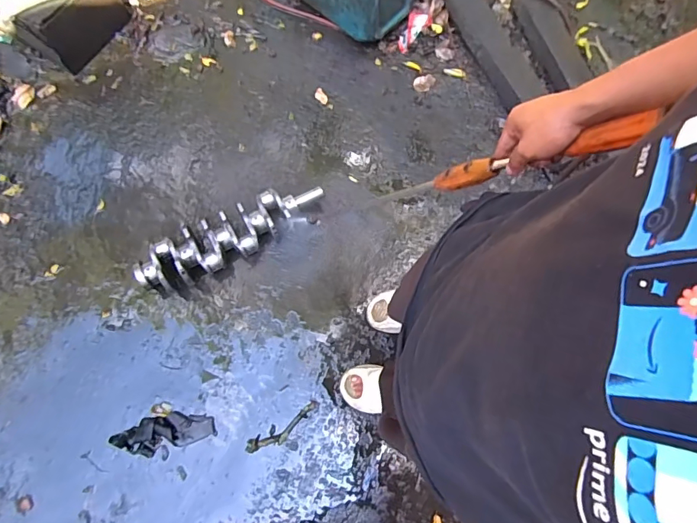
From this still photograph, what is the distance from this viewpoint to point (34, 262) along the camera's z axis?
1292 mm

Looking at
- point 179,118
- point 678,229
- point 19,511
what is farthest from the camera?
point 179,118

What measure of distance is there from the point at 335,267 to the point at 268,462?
55.8cm

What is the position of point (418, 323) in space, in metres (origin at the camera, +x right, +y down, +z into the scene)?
(0.074, 0.066, 0.480)

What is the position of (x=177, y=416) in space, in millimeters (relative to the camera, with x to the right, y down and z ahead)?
(-455, 412, 1206)

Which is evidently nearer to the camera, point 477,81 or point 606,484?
point 606,484

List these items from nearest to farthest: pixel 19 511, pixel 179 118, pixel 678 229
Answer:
pixel 678 229
pixel 19 511
pixel 179 118

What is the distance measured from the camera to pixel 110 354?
4.030ft

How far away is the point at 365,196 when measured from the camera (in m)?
1.403

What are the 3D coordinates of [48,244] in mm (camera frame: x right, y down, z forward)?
(-865, -50, 1307)

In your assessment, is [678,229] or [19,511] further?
[19,511]

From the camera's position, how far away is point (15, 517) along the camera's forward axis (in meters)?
1.115

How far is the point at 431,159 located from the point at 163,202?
0.838 meters

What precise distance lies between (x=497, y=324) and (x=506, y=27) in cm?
162.0

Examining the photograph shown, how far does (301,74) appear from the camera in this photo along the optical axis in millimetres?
1500

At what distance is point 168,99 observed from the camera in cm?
143.6

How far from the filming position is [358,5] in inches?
53.71

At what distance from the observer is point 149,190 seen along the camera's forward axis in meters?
1.357

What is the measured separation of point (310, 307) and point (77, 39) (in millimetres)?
1101

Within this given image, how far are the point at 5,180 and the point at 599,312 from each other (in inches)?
63.93

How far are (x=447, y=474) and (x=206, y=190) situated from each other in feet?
3.728

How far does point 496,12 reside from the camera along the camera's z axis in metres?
1.596

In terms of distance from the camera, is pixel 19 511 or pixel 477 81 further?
pixel 477 81
